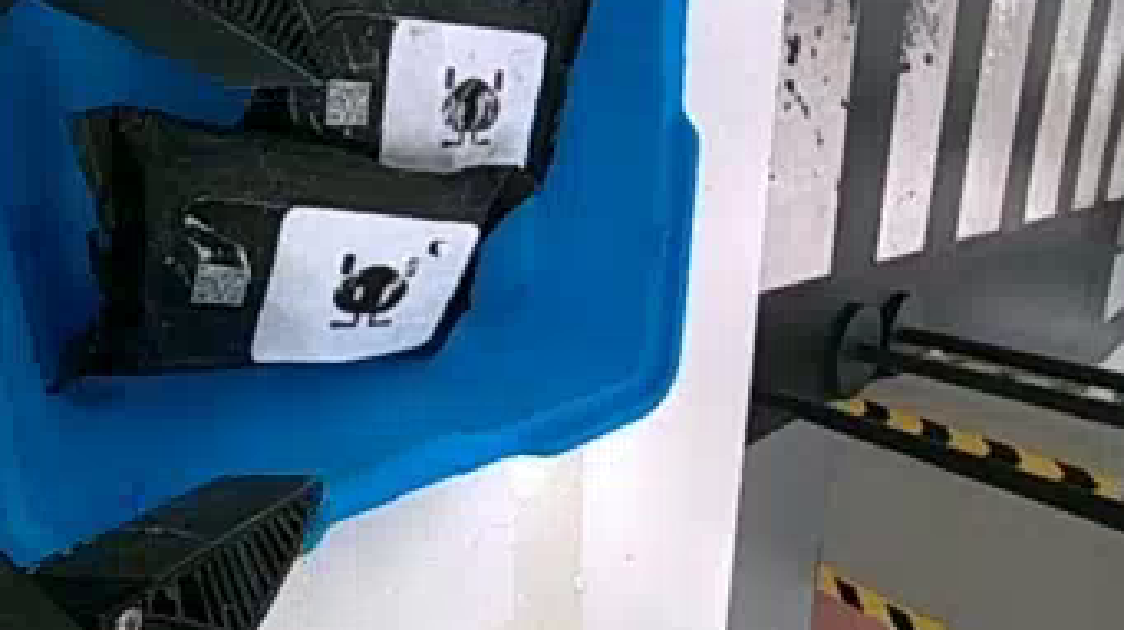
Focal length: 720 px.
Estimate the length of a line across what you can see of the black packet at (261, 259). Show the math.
Physical size ~ 11.2 cm
Opposite edges: (94, 246), (472, 276)
Apparent size = sqrt((472 - 94)**2 + (276 - 246)**2) = 379 px
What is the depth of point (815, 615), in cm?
261.1
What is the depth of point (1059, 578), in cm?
196.7
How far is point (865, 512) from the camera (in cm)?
236.3
